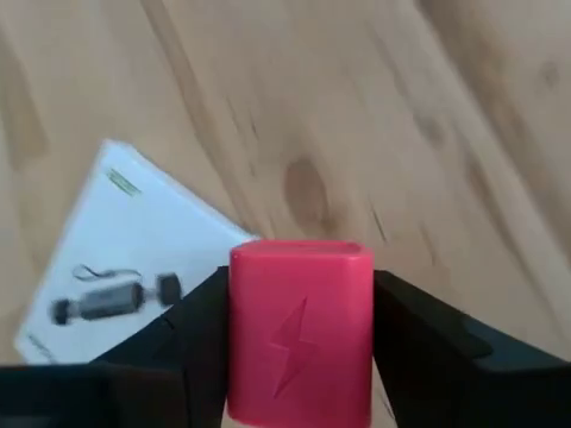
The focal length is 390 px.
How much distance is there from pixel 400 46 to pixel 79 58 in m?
0.159

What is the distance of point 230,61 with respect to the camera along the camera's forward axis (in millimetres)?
162

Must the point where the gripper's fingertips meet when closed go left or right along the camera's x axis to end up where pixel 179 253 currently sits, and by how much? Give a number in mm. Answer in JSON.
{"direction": "left", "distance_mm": 47}

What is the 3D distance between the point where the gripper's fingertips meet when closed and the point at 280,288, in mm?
29

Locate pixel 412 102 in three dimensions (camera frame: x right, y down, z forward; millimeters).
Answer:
(44, -39, 137)

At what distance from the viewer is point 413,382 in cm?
7.6

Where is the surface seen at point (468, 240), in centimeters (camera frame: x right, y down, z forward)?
(6.0, 0.9, 12.9)

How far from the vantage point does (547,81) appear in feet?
0.403

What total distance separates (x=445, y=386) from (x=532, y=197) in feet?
0.275

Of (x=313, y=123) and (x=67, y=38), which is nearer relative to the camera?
(x=313, y=123)

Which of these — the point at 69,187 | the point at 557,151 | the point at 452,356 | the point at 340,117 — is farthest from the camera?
the point at 69,187

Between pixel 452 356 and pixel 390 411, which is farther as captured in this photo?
pixel 390 411

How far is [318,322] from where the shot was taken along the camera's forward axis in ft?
0.265

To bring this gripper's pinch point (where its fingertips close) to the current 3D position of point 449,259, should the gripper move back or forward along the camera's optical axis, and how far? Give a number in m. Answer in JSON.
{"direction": "forward", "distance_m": 0.022}

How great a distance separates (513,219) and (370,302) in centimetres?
7.0

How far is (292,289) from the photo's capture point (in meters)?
0.081

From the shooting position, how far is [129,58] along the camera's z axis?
18.2 cm

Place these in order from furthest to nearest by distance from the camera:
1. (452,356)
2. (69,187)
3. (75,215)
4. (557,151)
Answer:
1. (69,187)
2. (75,215)
3. (557,151)
4. (452,356)

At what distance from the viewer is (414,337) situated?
0.075 meters

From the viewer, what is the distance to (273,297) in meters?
0.082

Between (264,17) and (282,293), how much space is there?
0.406ft

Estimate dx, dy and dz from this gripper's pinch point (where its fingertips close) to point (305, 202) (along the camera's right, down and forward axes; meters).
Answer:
(0.002, -0.023, 0.040)

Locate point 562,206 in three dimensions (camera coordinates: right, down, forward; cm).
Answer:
(8.4, -0.2, 12.1)

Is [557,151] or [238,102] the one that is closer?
[557,151]

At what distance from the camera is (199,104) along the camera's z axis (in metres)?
0.167

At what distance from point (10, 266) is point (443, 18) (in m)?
0.243

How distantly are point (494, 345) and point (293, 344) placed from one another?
0.037m
